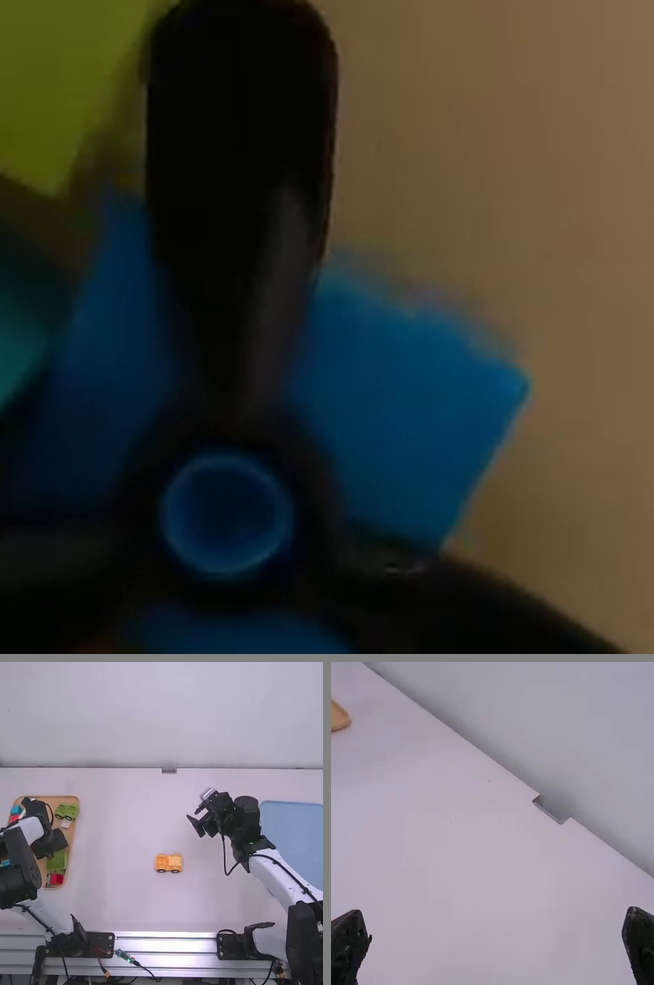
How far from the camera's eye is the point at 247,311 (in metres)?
0.069

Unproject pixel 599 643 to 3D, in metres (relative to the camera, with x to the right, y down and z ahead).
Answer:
(0.018, 0.021, 0.074)

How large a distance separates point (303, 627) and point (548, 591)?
0.107 feet

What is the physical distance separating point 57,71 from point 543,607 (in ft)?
0.153

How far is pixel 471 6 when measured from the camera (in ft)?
0.301

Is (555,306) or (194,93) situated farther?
(555,306)

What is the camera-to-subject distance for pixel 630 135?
0.094 meters

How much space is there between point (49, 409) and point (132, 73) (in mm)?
23

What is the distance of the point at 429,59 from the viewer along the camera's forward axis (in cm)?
9.3

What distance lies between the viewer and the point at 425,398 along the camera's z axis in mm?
76

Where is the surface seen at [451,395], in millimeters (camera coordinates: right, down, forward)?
(8, 5, 76)

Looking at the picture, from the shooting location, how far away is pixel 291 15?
0.218 feet

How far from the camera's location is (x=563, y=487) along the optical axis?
0.329 feet

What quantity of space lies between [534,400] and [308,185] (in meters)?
0.038

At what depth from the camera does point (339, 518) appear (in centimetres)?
7.3

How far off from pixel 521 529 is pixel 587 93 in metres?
0.038

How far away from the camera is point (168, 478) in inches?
2.74

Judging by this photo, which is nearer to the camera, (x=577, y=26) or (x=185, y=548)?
(x=185, y=548)

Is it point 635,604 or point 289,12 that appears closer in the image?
point 289,12

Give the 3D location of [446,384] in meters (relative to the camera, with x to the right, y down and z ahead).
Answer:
(0.008, 0.004, 0.076)
